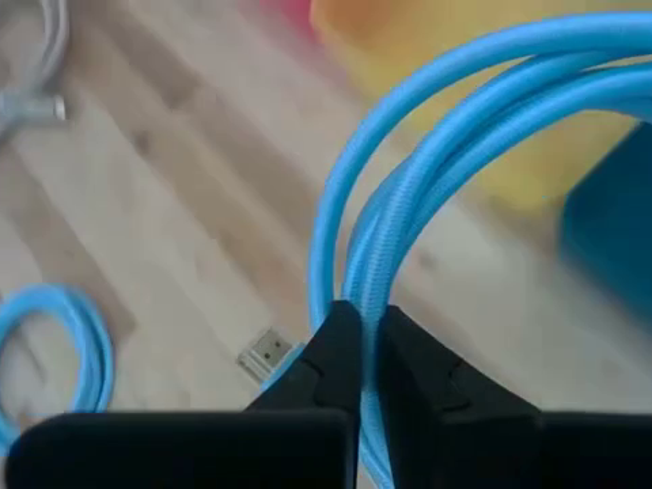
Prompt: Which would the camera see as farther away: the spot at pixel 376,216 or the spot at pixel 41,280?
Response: It would be the spot at pixel 41,280.

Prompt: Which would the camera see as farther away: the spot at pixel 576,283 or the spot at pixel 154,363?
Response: It would be the spot at pixel 154,363.

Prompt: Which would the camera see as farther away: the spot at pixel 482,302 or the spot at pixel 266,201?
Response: It would be the spot at pixel 266,201.

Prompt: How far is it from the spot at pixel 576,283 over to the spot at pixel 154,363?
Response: Roughly 11.7 inches in a straight line.

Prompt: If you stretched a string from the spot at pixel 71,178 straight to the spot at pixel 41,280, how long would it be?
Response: Estimated: 3.6 inches.

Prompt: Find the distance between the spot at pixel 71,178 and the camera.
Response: Roughly 15.3 inches from the viewpoint.

